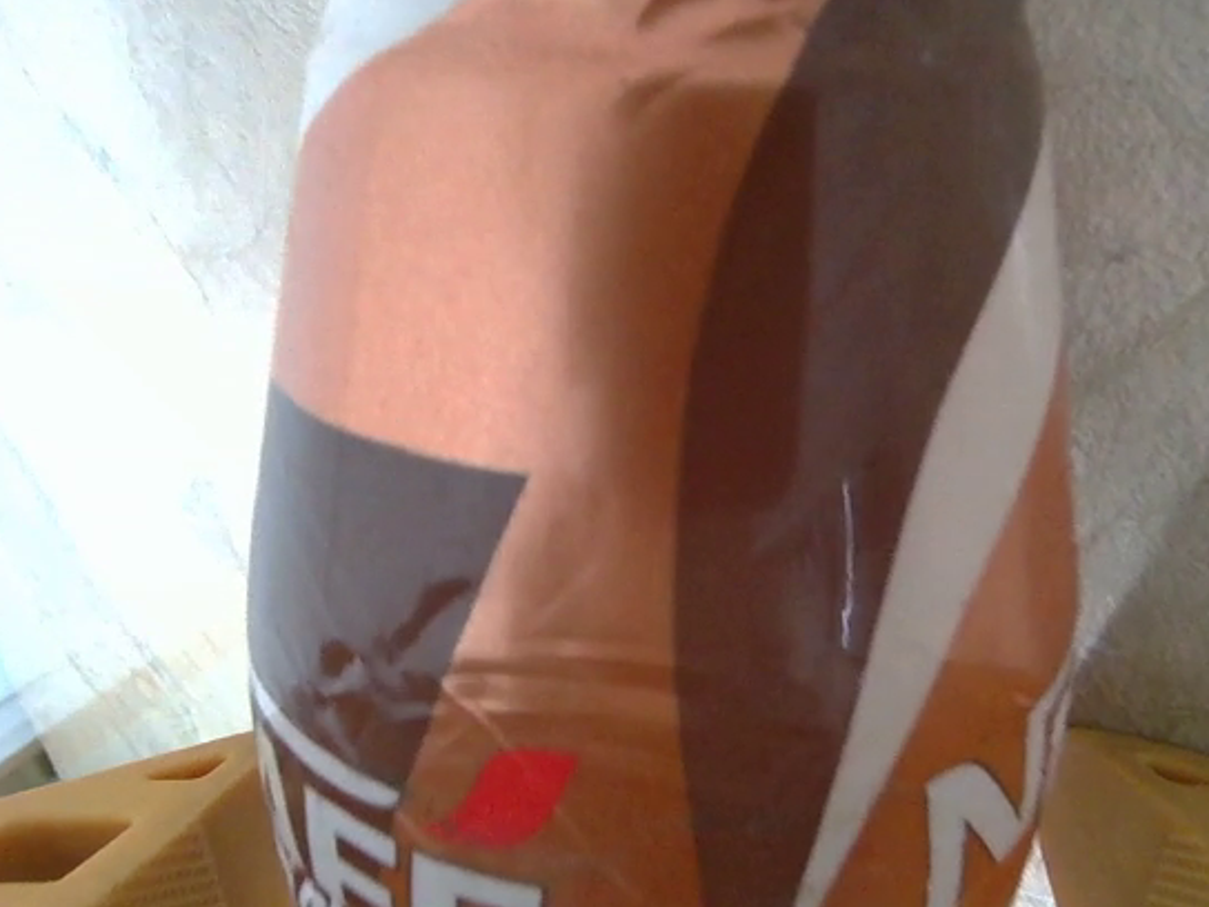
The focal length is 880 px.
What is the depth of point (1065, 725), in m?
0.087
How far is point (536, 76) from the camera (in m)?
0.055
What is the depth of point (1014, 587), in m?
0.063
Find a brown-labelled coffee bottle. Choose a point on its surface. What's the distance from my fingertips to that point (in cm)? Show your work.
Where the fingertips would meet: pixel (681, 768), depth ≈ 9.4 cm
Brown-labelled coffee bottle: pixel (661, 461), depth ≈ 5.5 cm
Forward = object depth − fingertip depth = 5.5 − 9.4 = -3.9 cm
Right of the fingertips ≈ -0.2 cm
Down from the fingertips ≈ -3.3 cm
Total distance = √(forward² + right² + down²) = √((-3.9)² + (-0.2)² + (-3.3)²) = 5.1 cm
